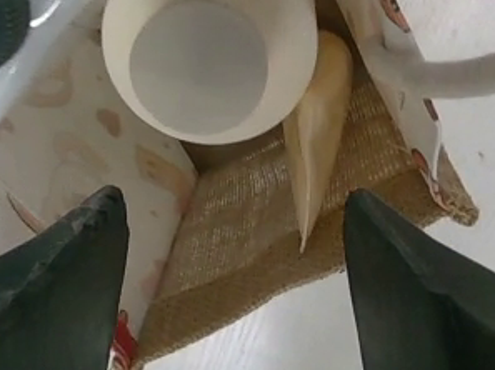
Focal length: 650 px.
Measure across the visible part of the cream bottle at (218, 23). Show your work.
Physical size ~ 6.7 cm
Edges: (102, 37), (314, 13)
Size in the image = sqrt((314 - 102)**2 + (37 - 13)**2) = 213 px
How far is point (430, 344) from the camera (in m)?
0.079
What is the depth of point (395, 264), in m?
0.097
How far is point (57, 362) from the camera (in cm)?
9.0
